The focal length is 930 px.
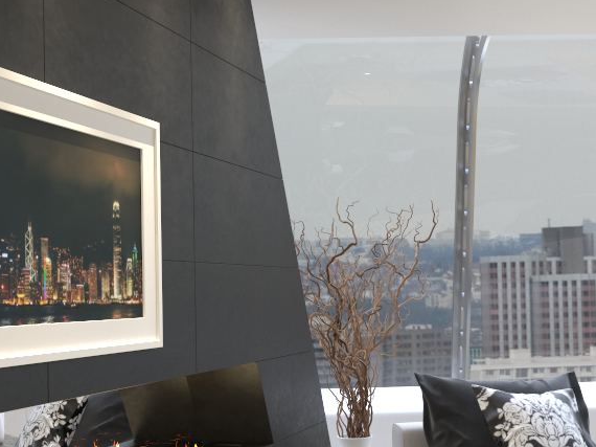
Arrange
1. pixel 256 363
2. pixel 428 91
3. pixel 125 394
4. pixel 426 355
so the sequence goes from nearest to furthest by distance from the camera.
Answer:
pixel 125 394 < pixel 256 363 < pixel 428 91 < pixel 426 355

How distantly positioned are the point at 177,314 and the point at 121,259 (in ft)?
1.47

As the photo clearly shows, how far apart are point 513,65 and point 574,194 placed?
3.40 ft

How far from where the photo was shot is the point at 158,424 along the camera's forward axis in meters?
4.08

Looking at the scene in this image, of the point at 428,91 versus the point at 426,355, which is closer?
the point at 428,91

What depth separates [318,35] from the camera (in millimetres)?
5219

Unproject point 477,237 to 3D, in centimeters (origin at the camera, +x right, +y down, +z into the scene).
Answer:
(129, 10, 660)

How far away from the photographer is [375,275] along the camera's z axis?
6.36 metres

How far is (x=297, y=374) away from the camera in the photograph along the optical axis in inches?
185

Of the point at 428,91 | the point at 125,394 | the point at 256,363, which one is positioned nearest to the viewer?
the point at 125,394

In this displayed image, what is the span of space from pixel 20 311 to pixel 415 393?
14.6ft

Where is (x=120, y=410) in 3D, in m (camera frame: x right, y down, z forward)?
(-0.72, 0.76, 3.80)

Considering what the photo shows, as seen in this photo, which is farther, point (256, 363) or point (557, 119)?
point (557, 119)

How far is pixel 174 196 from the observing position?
3.52 m

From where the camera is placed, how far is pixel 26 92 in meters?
2.68

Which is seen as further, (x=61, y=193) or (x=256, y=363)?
(x=256, y=363)

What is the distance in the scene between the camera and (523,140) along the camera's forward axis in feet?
21.2

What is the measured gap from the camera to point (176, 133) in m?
3.56

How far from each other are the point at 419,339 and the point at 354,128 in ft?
5.35

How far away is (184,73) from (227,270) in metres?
0.84

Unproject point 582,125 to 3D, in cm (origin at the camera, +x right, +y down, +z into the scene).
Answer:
(199, -69, 642)

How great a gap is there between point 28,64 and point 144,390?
173 cm

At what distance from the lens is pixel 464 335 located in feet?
21.4
